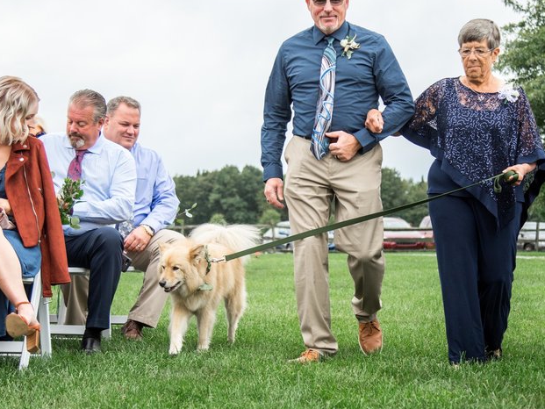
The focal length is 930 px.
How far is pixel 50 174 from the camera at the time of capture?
6102 millimetres

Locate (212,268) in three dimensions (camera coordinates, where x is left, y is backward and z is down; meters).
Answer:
(0.45, -7.06, 0.48)

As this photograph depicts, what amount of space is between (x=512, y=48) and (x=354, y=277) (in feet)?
79.5

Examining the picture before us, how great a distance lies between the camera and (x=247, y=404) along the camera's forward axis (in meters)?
4.30

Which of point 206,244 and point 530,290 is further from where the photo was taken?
point 530,290

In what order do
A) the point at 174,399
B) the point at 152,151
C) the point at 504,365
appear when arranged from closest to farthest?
the point at 174,399 → the point at 504,365 → the point at 152,151

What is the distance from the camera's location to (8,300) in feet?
19.8

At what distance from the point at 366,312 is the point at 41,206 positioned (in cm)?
226

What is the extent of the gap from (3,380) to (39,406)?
3.09 ft

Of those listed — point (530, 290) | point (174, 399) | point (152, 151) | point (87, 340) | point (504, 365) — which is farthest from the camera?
point (530, 290)

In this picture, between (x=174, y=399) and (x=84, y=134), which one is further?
(x=84, y=134)

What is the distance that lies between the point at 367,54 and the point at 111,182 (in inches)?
92.9

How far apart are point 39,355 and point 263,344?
1.70 metres

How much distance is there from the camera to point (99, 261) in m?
6.68

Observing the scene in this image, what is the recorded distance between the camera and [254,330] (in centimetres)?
808

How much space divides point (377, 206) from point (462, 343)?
1.03 m

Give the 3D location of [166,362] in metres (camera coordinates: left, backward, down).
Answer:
(0.66, -5.81, 0.98)

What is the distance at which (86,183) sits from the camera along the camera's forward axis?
7.23 m

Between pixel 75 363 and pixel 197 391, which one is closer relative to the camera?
pixel 197 391

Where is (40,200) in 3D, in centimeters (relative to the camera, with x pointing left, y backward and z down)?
(151, -604, -3)

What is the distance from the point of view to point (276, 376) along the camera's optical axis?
5.12 meters

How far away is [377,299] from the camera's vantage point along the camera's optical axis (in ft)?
20.3

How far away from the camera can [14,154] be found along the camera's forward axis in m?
6.07
